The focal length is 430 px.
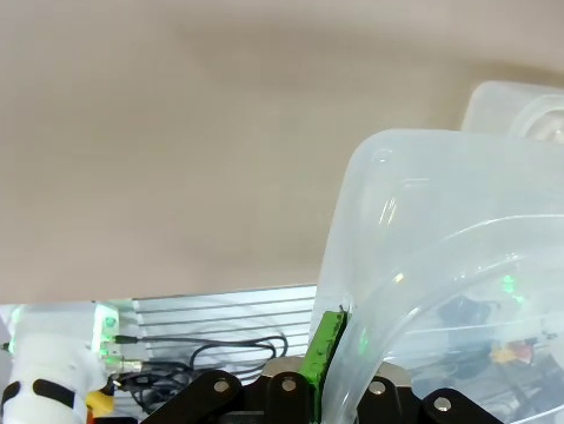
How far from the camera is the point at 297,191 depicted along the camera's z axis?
0.391 metres

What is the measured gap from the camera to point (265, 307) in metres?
0.677

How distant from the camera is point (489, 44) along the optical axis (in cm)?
33.1

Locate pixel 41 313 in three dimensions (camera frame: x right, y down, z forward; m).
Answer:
(-0.340, 0.137, 0.524)

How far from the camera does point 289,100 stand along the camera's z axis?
0.339 m

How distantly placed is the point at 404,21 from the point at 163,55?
191 mm

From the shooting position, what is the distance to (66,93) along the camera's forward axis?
30.2 cm

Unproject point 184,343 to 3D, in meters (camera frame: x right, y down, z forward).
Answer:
(-0.168, 0.219, 0.686)

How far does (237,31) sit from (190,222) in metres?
0.176

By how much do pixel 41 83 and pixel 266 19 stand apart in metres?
0.183

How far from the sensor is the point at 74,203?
356 millimetres

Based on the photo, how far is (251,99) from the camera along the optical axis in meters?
0.334

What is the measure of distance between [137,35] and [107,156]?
104mm

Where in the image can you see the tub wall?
(505, 252)

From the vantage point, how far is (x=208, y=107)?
0.332 meters

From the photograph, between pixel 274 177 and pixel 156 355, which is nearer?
pixel 274 177

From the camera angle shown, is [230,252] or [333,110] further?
[230,252]

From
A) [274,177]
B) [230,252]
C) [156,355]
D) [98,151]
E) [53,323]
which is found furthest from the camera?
[156,355]
